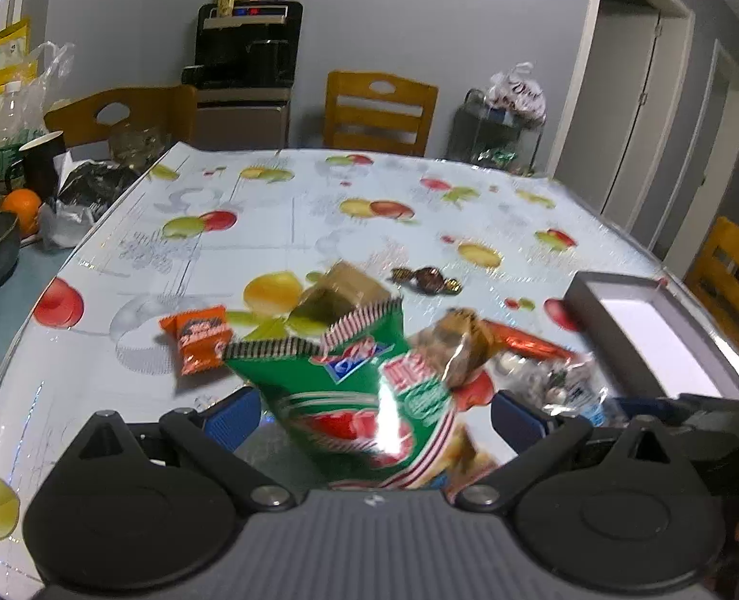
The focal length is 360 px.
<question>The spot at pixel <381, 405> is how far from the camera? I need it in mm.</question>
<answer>144 millimetres</answer>
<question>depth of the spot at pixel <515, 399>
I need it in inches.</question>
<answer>4.8 inches</answer>
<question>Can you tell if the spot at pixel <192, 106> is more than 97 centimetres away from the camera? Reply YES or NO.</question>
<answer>NO</answer>
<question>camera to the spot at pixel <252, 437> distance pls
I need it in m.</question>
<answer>0.196 metres</answer>
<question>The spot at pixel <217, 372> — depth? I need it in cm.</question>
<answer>22.9 centimetres</answer>
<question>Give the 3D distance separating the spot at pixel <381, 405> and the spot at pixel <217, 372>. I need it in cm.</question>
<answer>14.0 centimetres</answer>
